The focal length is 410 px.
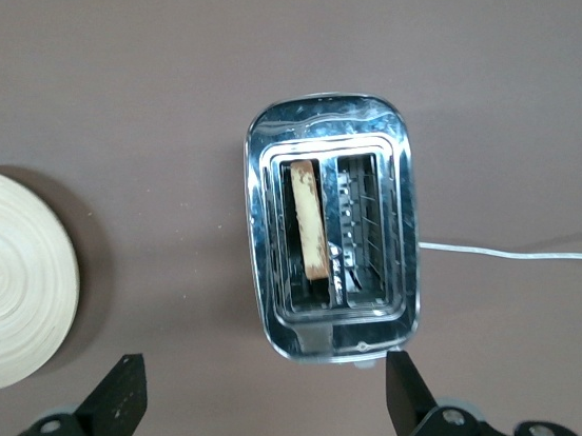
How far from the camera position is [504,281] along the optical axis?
552 mm

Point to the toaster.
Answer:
(331, 241)

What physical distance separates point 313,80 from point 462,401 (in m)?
0.487

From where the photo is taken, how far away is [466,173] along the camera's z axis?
542 mm

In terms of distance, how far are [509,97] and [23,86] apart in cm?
65.5

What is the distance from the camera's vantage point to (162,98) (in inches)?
21.50

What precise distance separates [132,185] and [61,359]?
0.270m

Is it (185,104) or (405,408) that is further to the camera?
(185,104)

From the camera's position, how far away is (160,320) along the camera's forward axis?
1.874 ft

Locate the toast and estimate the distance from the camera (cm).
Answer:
(310, 233), 36.6 cm

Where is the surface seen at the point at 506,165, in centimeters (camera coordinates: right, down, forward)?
(28.8, -7.0, 53.9)

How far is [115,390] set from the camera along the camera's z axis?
0.125 metres

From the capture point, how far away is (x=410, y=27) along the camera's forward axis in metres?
0.529

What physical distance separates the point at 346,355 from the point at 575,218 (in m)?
0.388

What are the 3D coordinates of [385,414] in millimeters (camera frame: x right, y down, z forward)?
(132, 275, 572)

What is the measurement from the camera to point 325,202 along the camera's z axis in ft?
1.222

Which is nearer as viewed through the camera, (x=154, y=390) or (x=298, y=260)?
(x=298, y=260)

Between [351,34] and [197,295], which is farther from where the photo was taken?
[197,295]

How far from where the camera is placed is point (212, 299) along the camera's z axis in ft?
1.858
